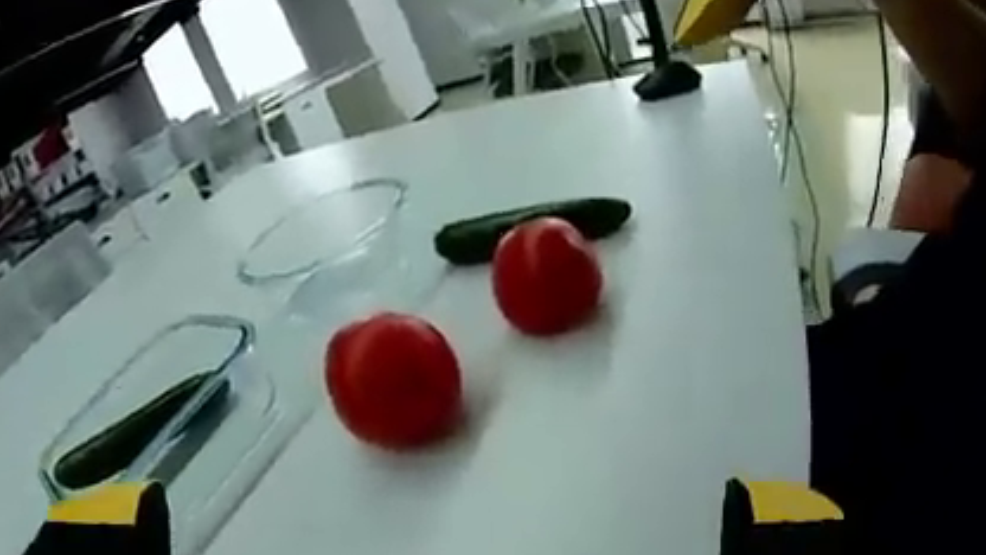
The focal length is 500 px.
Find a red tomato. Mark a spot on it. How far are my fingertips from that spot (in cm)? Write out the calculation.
Where the fingertips would meet: at (434, 436), depth: about 12.4 cm
Red tomato: at (392, 366), depth: about 23.9 cm
Ahead = object depth - fingertip depth = 23.9 - 12.4 = 11.5 cm
Right of the fingertips: about -2.3 cm
Down from the fingertips: about 1.0 cm
Straight-line distance = sqrt(ahead^2 + right^2 + down^2) = sqrt(11.5^2 + (-2.3)^2 + 1.0^2) = 11.8 cm
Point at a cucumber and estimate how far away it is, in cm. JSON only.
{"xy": [465, 240], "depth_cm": 39.3}
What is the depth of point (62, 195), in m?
6.490
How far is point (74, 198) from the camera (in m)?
6.632
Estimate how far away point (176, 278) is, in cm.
70.0
